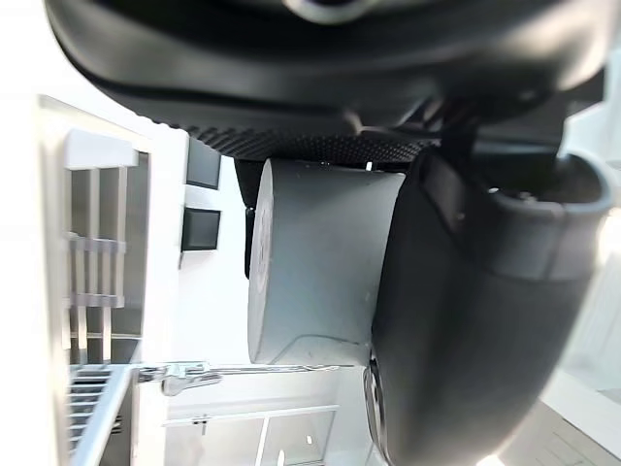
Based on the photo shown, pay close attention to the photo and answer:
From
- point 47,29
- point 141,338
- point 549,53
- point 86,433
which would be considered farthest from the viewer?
point 141,338

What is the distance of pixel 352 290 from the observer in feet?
0.24

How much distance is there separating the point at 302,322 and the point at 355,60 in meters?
0.06

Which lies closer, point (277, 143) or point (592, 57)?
point (592, 57)

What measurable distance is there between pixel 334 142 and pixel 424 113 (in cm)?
2.8

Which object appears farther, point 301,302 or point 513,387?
point 301,302

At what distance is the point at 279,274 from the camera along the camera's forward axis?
0.07 metres

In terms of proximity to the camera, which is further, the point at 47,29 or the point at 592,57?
the point at 47,29

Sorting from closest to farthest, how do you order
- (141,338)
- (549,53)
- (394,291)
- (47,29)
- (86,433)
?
(549,53)
(394,291)
(47,29)
(86,433)
(141,338)

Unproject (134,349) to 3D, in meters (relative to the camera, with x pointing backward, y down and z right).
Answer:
(-0.539, 0.188, -0.357)

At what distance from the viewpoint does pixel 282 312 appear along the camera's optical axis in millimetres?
74

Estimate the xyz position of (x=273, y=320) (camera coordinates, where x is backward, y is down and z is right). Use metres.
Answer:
(-0.075, 0.019, -0.013)

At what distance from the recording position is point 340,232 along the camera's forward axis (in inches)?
2.95

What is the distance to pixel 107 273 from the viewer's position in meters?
0.45

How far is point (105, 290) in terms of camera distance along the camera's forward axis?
443 mm

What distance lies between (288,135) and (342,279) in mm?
37

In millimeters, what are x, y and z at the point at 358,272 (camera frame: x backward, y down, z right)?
(-74, 6, 9)

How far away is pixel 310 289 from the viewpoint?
7.4 cm

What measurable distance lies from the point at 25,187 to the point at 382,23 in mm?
201

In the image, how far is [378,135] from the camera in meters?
0.07

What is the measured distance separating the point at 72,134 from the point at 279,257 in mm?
220

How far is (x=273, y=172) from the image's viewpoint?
8.1cm

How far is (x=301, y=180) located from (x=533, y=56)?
2.16 inches
